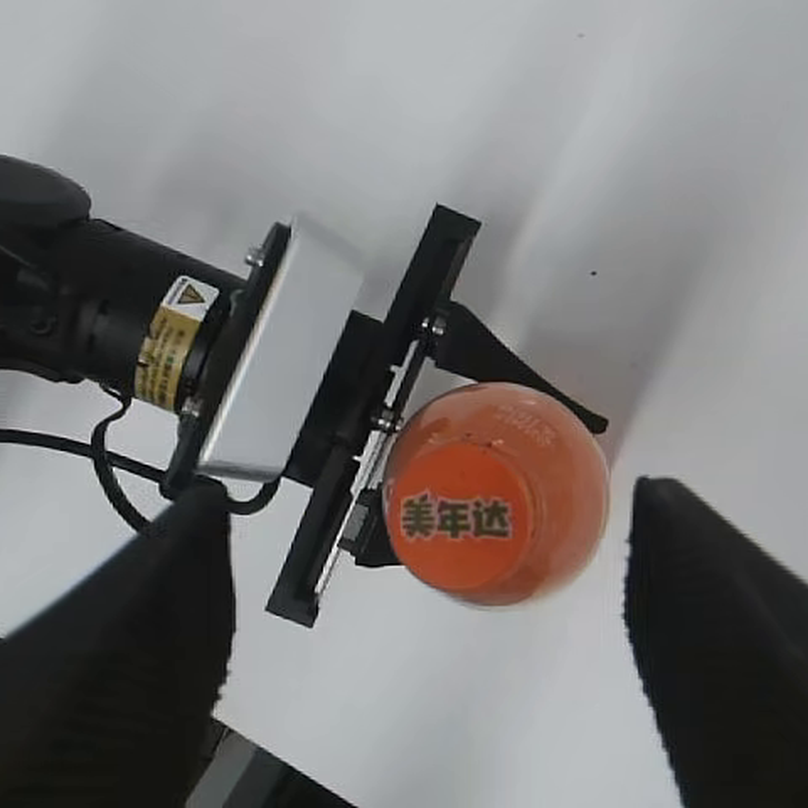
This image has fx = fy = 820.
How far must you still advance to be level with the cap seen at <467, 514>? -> About 3.6 centimetres.
